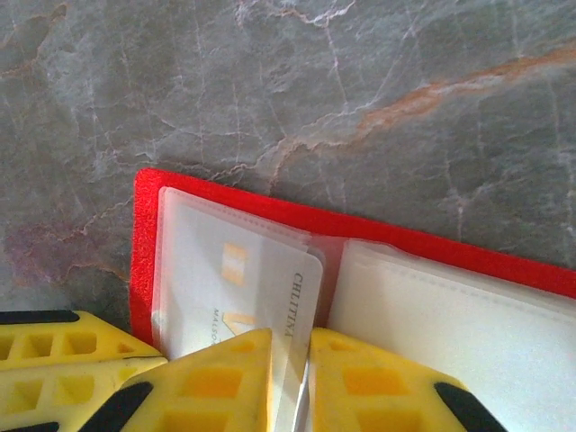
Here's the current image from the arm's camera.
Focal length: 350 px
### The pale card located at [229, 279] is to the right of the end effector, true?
No.

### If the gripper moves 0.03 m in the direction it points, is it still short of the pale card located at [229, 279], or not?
No.

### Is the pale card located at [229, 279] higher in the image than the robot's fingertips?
Yes.

